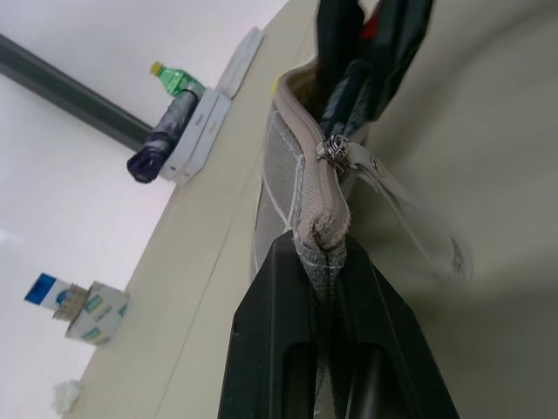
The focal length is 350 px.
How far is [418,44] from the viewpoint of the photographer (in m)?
0.133

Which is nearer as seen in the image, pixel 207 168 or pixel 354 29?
pixel 354 29

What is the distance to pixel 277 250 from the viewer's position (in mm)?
74

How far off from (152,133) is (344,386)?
0.589m

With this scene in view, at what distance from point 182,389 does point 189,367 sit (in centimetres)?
1.6

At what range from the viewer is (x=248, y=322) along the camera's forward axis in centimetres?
6.3

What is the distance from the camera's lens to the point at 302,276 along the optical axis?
0.068 metres

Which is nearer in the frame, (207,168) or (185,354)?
(185,354)

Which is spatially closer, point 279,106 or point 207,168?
point 279,106

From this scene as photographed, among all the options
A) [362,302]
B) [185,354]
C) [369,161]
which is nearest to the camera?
[362,302]

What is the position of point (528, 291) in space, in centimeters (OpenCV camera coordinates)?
(7.0, 2.2, 9.6)

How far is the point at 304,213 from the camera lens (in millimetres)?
73

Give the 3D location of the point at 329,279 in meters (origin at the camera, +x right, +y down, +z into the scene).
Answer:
(0.010, 0.014, 0.070)

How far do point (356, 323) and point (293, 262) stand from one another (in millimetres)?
17

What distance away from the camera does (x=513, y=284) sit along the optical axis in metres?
0.100

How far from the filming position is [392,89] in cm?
13.6

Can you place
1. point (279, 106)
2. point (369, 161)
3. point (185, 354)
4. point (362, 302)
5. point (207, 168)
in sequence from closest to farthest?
point (362, 302), point (369, 161), point (279, 106), point (185, 354), point (207, 168)

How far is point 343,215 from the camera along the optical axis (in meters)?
0.072

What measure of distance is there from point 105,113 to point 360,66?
89.9 cm

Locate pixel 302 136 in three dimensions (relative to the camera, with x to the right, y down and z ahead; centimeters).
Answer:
(0.8, -2.3, 10.6)

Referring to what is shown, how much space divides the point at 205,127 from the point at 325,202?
0.552 metres

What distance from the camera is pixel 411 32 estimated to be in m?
0.130
